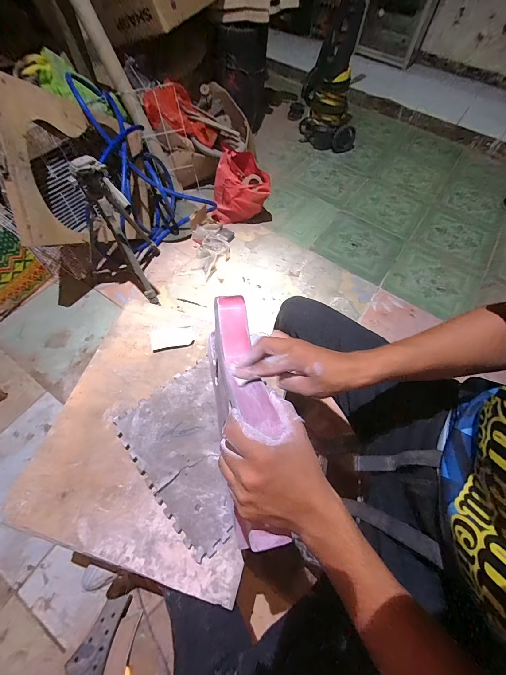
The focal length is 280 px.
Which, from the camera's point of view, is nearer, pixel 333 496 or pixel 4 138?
pixel 333 496

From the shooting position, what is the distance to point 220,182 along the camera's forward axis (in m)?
1.261

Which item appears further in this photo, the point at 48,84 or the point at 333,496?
the point at 48,84

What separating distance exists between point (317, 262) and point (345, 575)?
1263 millimetres

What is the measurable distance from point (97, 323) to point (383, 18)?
8.759 ft

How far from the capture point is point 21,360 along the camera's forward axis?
1.037 metres

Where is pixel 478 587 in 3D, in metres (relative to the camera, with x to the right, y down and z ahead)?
(0.212, 0.235, 0.265)

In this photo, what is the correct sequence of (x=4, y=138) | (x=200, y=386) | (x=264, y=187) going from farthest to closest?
(x=264, y=187) → (x=4, y=138) → (x=200, y=386)

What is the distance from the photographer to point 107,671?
2.156 feet

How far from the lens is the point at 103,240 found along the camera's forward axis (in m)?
1.090

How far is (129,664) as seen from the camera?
68.0 centimetres

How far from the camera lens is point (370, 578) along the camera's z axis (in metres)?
0.255

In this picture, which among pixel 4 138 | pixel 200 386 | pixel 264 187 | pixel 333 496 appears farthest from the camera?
pixel 264 187

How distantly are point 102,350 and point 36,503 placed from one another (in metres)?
0.311

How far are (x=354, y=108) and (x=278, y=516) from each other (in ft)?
7.841

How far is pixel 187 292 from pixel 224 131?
87.9 centimetres

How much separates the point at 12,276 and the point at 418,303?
166.5 cm

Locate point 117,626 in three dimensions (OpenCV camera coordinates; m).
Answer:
(-0.337, 0.720, 0.703)

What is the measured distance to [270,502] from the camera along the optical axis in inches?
10.67

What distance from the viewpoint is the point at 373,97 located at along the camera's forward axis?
1988 mm

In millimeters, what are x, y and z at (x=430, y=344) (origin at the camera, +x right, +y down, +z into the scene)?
(222, 9, 352)

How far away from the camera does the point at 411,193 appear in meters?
1.641

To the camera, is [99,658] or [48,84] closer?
[99,658]
